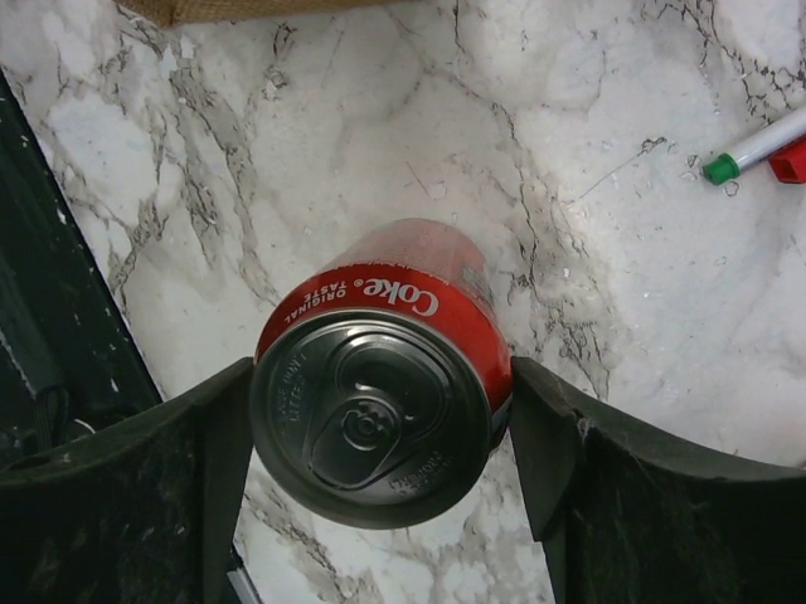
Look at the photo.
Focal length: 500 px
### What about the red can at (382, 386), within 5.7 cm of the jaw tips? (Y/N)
Y

